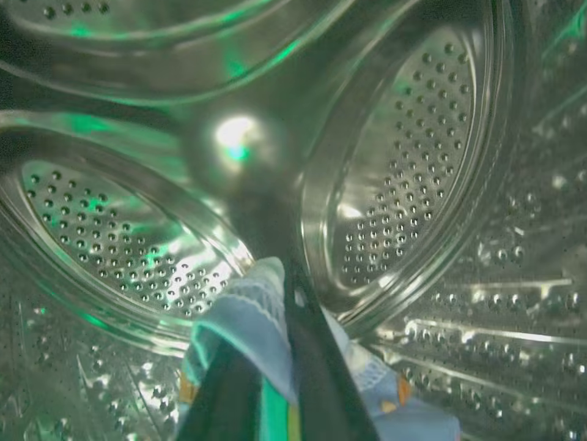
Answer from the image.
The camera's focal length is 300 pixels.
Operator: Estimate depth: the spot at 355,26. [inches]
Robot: 9.8in
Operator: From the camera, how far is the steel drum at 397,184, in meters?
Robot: 0.330m
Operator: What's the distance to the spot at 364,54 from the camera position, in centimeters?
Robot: 26.4cm
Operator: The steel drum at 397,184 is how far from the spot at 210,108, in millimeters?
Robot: 206mm
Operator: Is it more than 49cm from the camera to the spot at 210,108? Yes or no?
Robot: no
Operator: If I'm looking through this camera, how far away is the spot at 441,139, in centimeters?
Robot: 31.5cm
